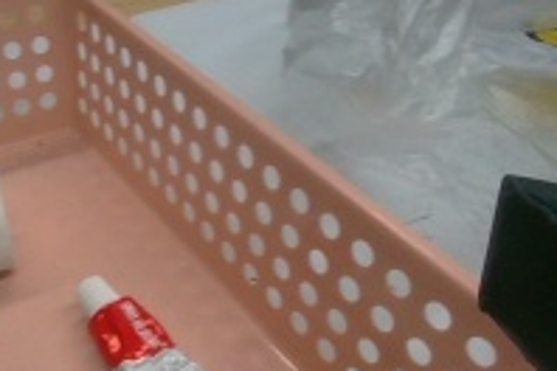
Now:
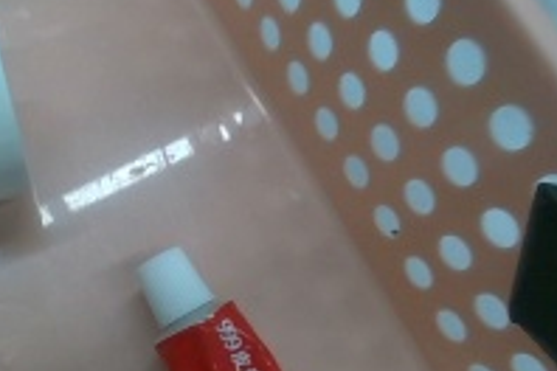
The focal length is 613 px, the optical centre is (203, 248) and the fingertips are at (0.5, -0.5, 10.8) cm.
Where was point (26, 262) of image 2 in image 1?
[13, 307]
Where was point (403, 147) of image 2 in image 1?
[244, 224]
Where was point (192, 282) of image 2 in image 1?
[107, 290]
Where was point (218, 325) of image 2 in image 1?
[121, 305]
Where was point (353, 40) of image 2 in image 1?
[212, 180]
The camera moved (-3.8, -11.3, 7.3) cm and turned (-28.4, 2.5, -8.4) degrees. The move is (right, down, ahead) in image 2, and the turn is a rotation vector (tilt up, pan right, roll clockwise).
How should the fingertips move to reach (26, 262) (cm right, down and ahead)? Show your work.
Match in image 1: (13, 307)
Lens distortion: small
Without the rotation = (13, 307) rotated by (28.4, -2.5, 8.4) degrees = (-20, -47)
Parallax in y = -47 − 262 = -309 px
Pixels from centre = -47 − 248 = -295 px
Depth = (focal length × move down − pixels from centre × move ahead) / parallax = (613 × (-11.3) − (-295) × 7.3) / (-309) = (-6926.9 − (-2153.5)) / (-309) = -4773.4 / (-309) = 15.4 cm
Right of the camera = (x − centre x) × depth / focal length = (26 − 203) × 15.4 / 613 = -4.4 cm
Down from the camera = (y − centre y) × depth / focal length = (262 − 248) × 15.4 / 613 = 0.4 cm
Offset = (right, down, depth) − fingertips = (-4.4, 0.4, 15.4) − (0.5, -0.5, 10.8) = (-4.9, 0.9, 4.6) cm
If I closed now, would that point be between the fingertips? no
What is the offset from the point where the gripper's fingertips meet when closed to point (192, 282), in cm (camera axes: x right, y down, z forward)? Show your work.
Match in image 1: (107, 290)
Lens distortion: small
Without the rotation = (107, 290) rotated by (28.4, -2.5, 8.4) degrees = (86, -50)
Parallax in y = -50 − 282 = -332 px
Pixels from centre = -50 − 248 = -298 px
Depth = (focal length × move down − pixels from centre × move ahead) / parallax = (613 × (-11.3) − (-298) × 7.3) / (-332) = (-6926.9 − (-2175.4)) / (-332) = -4751.5 / (-332) = 14.3 cm
Right of the camera = (x − centre x) × depth / focal length = (192 − 203) × 14.3 / 613 = -0.3 cm
Down from the camera = (y − centre y) × depth / focal length = (282 − 248) × 14.3 / 613 = 0.8 cm
Offset = (right, down, depth) − fingertips = (-0.3, 0.8, 14.3) − (0.5, -0.5, 10.8) = (-0.8, 1.3, 3.5) cm
If I closed now, would that point be between the fingertips? no
